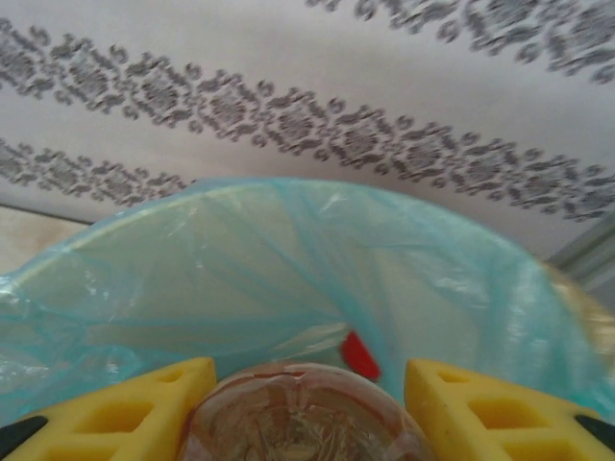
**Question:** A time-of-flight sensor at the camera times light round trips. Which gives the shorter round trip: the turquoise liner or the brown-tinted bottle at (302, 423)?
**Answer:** the brown-tinted bottle

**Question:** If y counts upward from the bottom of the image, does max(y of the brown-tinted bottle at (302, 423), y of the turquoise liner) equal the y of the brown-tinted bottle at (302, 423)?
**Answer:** no

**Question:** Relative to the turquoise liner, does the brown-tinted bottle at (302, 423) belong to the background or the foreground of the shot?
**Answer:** the foreground

